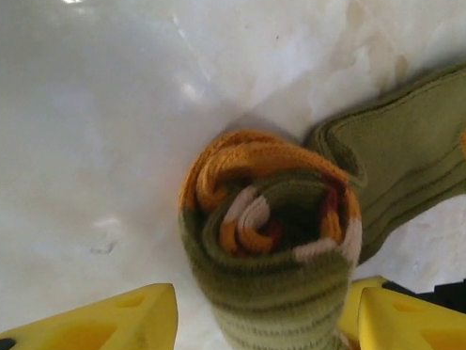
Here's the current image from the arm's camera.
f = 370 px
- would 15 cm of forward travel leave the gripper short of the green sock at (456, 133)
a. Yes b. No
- b. No
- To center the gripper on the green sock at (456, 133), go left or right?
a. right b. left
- a. right
